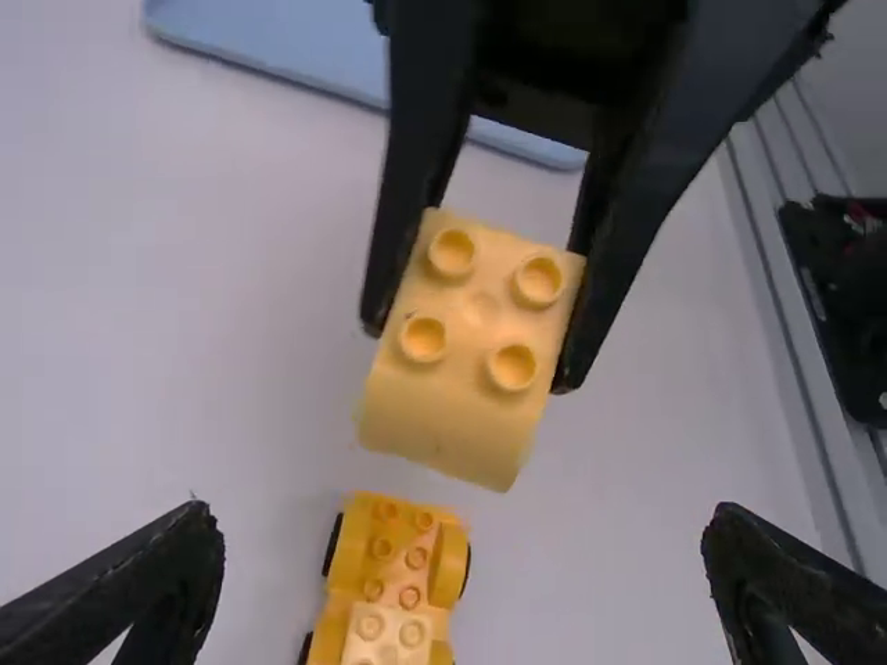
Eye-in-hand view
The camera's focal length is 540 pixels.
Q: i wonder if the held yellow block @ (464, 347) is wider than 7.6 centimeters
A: No
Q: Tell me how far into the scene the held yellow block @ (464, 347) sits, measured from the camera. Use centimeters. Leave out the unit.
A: 9.4
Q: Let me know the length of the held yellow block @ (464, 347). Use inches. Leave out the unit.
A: 1.8
